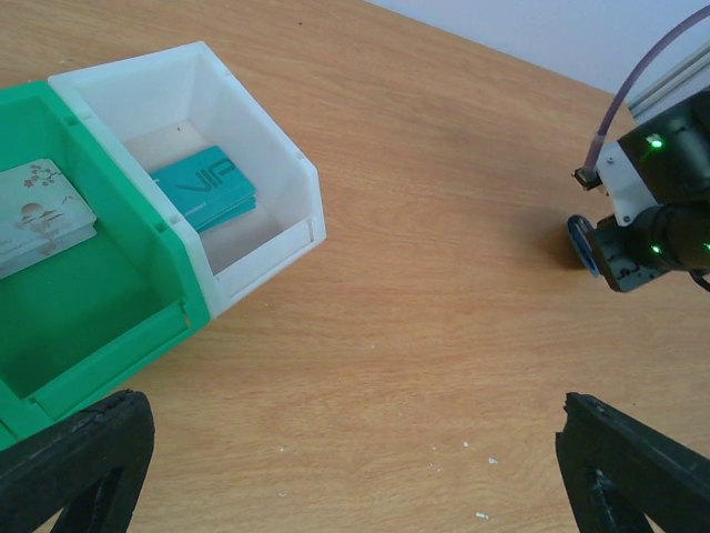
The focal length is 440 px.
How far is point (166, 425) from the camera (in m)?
0.288
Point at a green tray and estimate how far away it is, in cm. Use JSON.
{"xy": [87, 315], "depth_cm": 29.4}
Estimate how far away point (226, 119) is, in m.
0.359
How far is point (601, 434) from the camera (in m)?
0.077
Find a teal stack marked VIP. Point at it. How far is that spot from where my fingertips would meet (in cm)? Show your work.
Where the fingertips would meet: at (354, 417), depth ~ 9.5 cm
Teal stack marked VIP: at (205, 185), depth ~ 35.6 cm
Forward = object depth - fingertip depth = 35.6 - 9.5 = 26.1 cm
Right of the fingertips ~ -12.0 cm
Down from the fingertips ~ -9.7 cm
Total distance = sqrt(forward**2 + right**2 + down**2) = sqrt(26.1**2 + (-12.0)**2 + (-9.7)**2) = 30.3 cm
